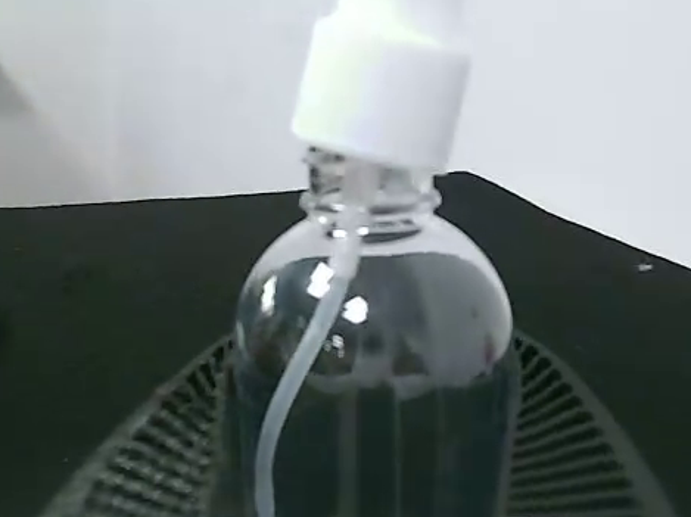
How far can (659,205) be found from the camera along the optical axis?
17.03 inches

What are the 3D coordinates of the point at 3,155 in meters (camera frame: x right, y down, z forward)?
(-0.773, -0.234, 1.530)

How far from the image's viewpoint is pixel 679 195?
420mm

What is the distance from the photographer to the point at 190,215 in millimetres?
306

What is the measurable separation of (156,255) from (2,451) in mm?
109

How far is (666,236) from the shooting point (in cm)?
43.4

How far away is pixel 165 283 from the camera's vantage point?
0.251m

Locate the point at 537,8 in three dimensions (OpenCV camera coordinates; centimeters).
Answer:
(13.8, -18.0, 47.2)

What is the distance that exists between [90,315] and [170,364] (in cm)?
3.9

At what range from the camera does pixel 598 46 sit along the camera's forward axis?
1.446ft

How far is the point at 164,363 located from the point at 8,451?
49mm

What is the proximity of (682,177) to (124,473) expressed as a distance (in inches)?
16.20

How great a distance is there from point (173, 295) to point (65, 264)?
47 millimetres

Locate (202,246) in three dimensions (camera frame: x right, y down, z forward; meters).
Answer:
(-0.060, -0.005, 0.281)

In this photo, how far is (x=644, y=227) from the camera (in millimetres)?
444

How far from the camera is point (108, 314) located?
0.753 feet

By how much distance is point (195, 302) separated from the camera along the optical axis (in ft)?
0.792
